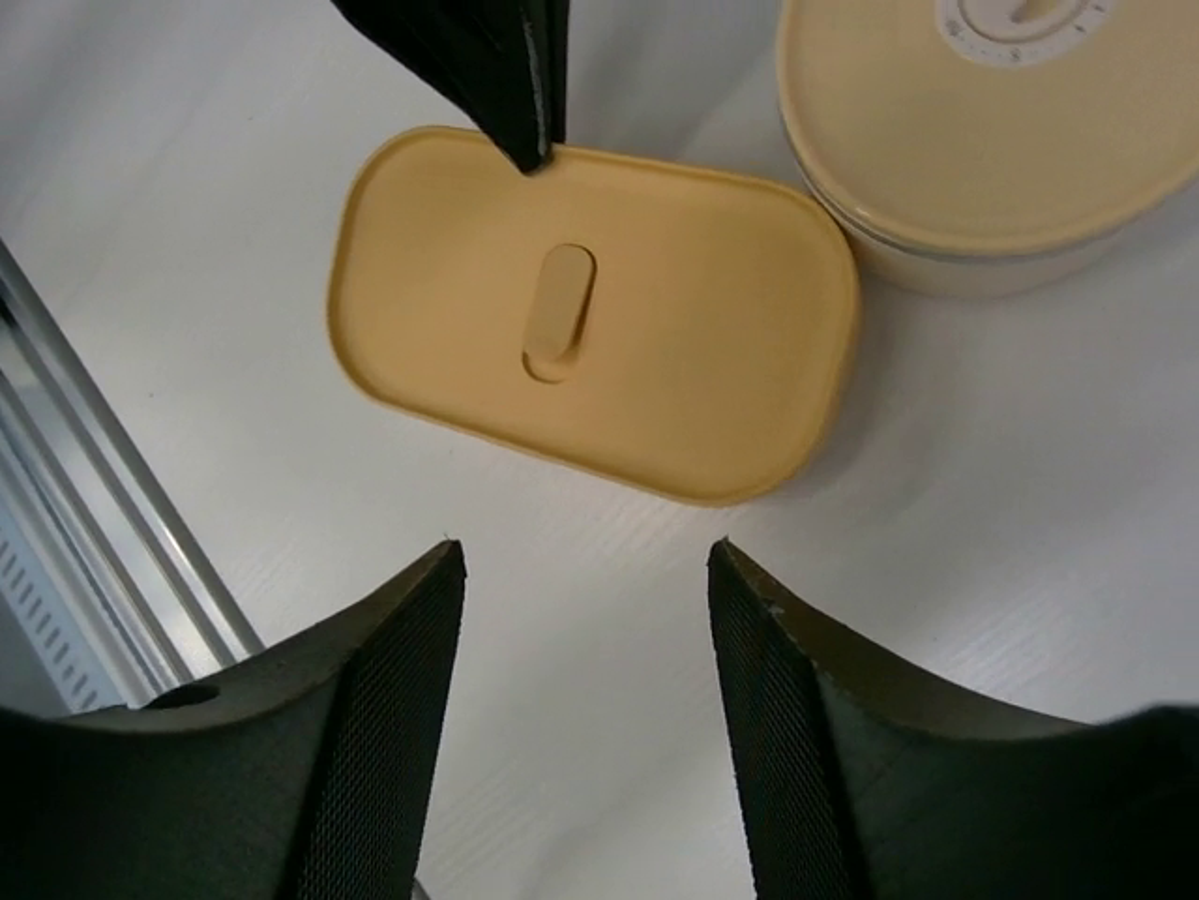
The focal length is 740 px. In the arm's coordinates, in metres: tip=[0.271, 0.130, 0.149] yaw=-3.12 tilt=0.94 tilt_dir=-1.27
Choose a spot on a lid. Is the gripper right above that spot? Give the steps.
Lid: at (639, 323)
Going straight down, the gripper lands at: (713, 517)
Offset right in the picture ≈ -0.015 m
Offset up in the picture ≈ 0.065 m
Picture right, in the arm's axes = (cos(yaw), sin(yaw)) = (cos(-3.12), sin(-3.12)) = (-1.000, -0.022)
Picture up, in the arm's axes = (-sin(yaw), cos(yaw)) = (0.022, -1.000)
Move = offset right * picture right + offset up * picture up = -0.015 * (-1.000, -0.022) + 0.065 * (0.022, -1.000) = (0.016, -0.065) m
Goal = tip + move = (0.271, 0.130) + (0.016, -0.065) = (0.287, 0.065) m
Distance to move = sqrt(0.016^2 + (-0.065)^2) = 0.067 m
Lined up (within 0.02 m)? 0.067 >= 0.02, so no
